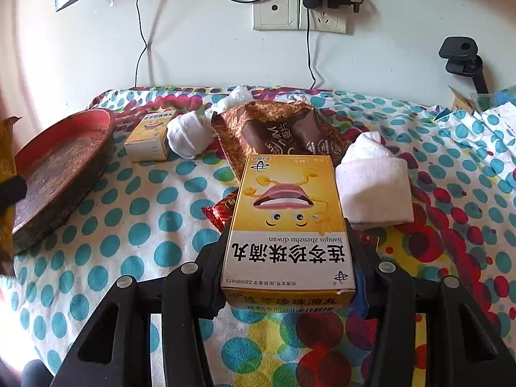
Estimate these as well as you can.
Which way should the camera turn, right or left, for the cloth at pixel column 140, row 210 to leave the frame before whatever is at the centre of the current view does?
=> right
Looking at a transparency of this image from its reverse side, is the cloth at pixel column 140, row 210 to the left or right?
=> right
